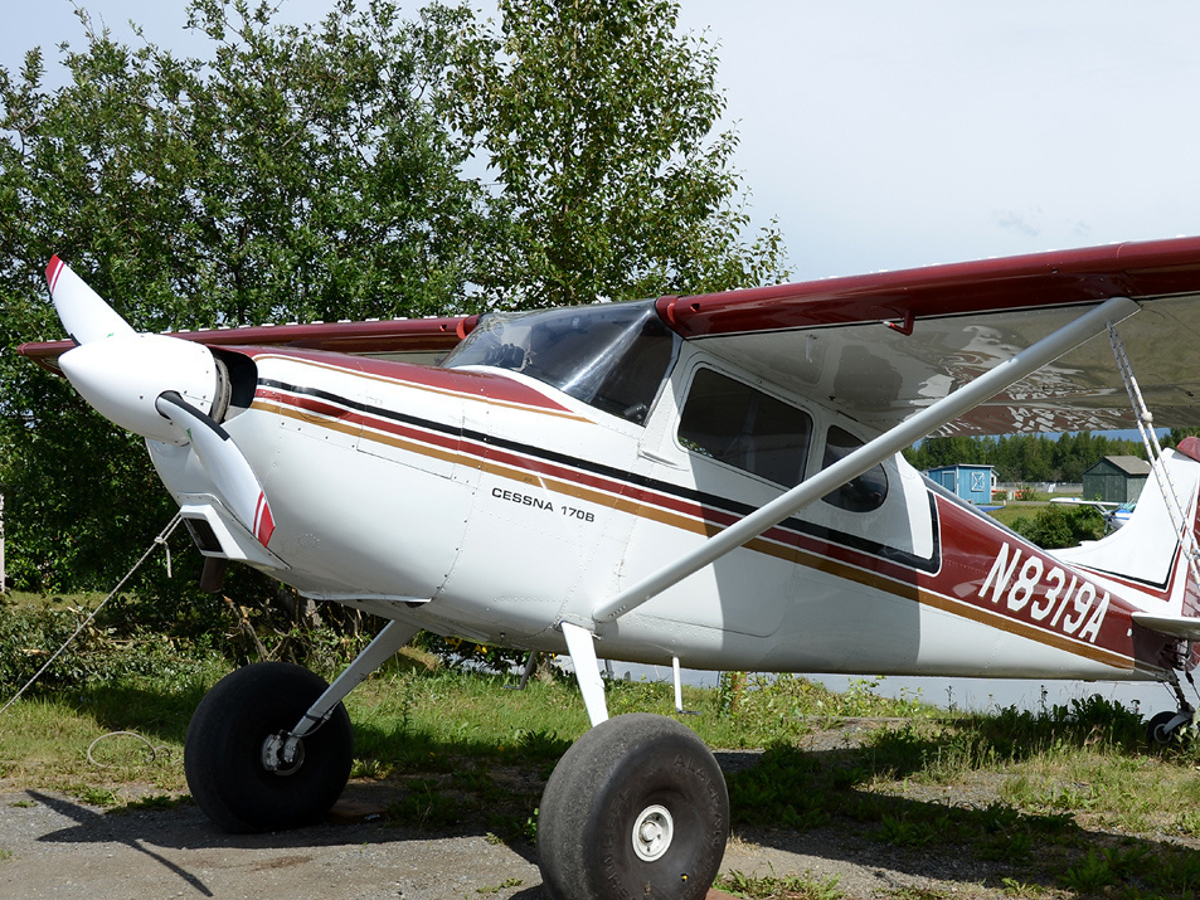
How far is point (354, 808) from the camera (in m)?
6.418
